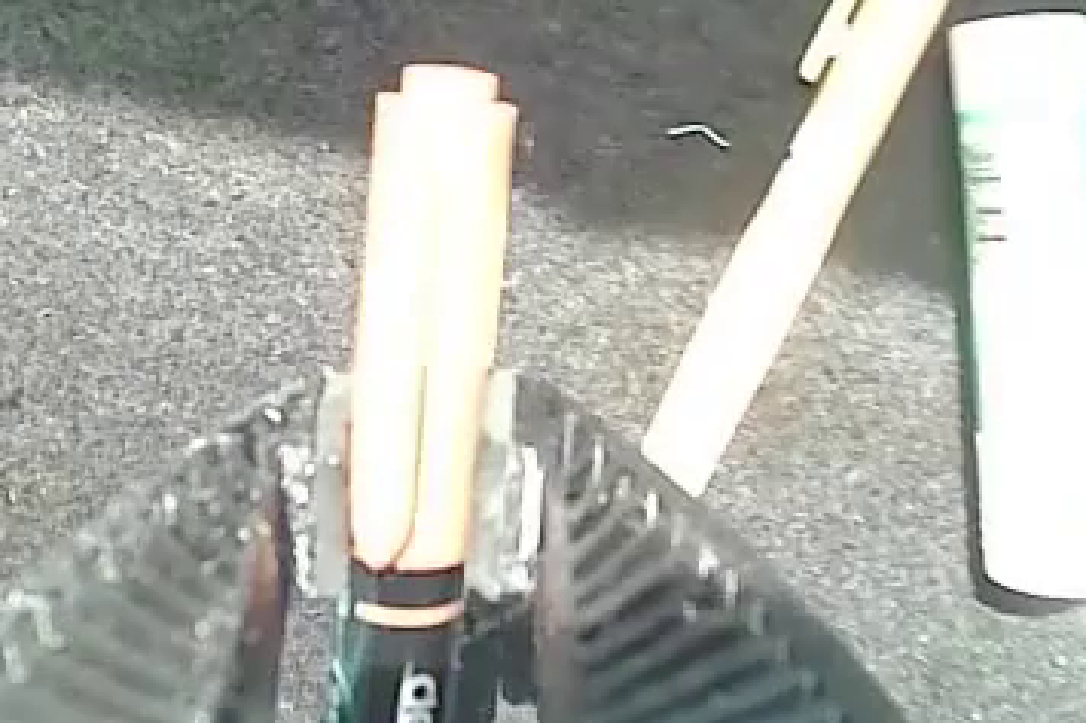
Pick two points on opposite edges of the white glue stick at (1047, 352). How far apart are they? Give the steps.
Real size ≈ 9.0 cm
Edge pixels: (1026, 16), (1063, 598)
Size in the image = √((1063 − 1026)² + (598 − 16)²) = 583 px
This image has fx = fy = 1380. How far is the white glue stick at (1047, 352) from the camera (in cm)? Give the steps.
Distance = focal length × real size / size in the image = 1380 × 9.0 / 583 = 21.3 cm
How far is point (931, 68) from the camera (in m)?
0.223
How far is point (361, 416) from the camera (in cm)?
13.6
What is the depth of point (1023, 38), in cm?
21.0
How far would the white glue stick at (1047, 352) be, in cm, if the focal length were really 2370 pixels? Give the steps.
Distance = focal length × real size / size in the image = 2370 × 9.0 / 583 = 36.6 cm
